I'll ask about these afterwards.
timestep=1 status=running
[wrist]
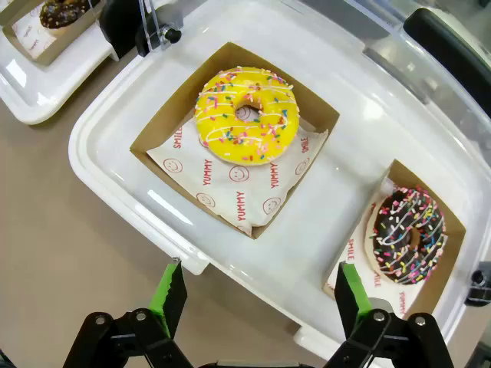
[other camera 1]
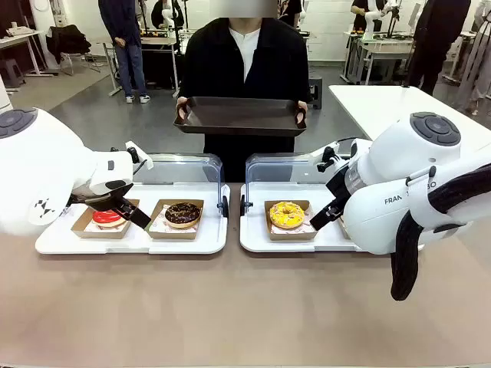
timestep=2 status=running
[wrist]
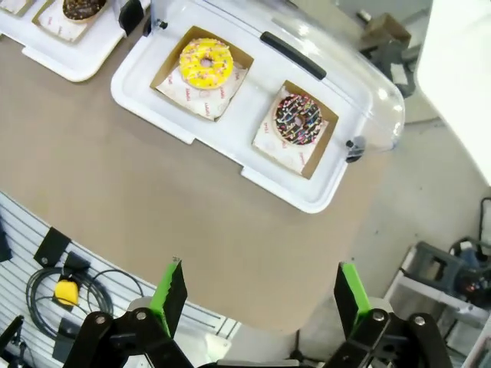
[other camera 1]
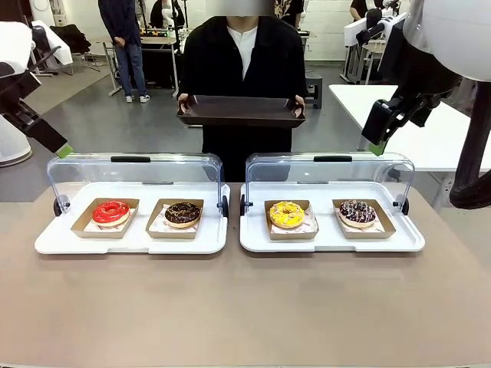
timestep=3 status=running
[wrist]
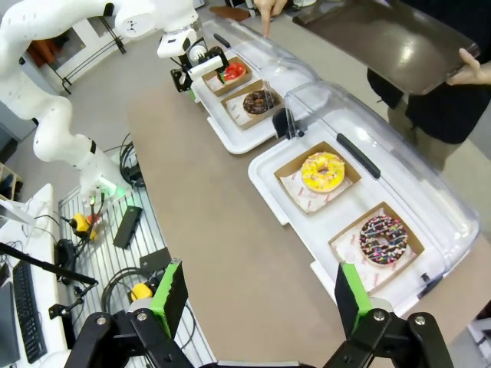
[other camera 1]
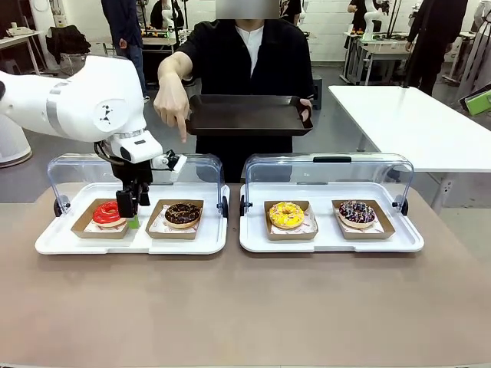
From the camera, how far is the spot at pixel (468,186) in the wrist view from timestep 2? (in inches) About 79.7 inches
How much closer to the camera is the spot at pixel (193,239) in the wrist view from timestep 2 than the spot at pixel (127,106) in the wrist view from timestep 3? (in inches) 19.6 inches
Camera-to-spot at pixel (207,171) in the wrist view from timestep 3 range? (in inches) About 27.9 inches
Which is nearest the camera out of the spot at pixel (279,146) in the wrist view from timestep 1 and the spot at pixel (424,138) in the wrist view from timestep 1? The spot at pixel (279,146) in the wrist view from timestep 1
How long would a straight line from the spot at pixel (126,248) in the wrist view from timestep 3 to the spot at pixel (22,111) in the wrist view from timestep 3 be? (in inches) About 21.6 inches
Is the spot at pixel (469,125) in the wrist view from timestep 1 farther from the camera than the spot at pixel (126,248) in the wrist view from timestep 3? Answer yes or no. No
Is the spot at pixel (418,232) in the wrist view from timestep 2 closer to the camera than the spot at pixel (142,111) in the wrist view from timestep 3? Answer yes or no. No
